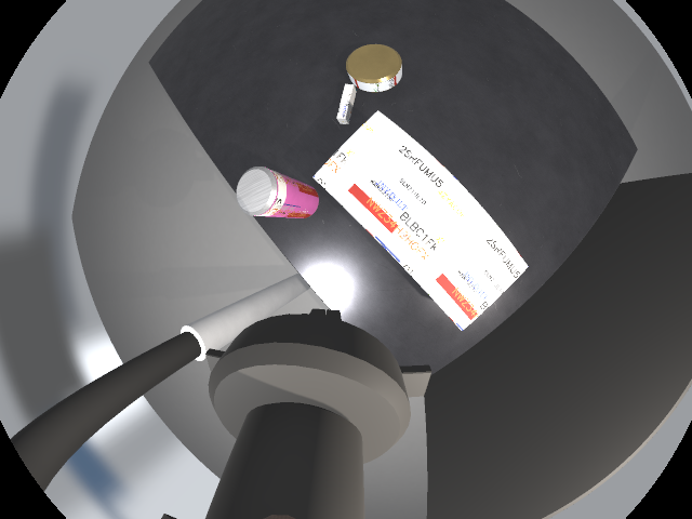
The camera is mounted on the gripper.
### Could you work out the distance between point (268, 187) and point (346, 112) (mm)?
178

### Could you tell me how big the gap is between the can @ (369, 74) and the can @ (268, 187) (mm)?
176

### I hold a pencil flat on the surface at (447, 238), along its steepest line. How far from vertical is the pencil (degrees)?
90

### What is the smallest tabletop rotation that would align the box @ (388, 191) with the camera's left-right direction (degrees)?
44

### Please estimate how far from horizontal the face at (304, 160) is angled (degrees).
0

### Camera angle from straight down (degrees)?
15

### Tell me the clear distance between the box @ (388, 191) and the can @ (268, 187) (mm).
26

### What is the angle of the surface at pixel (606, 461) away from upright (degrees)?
0

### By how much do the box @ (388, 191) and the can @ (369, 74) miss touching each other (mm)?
81

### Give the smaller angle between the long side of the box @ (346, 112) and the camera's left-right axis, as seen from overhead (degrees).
78

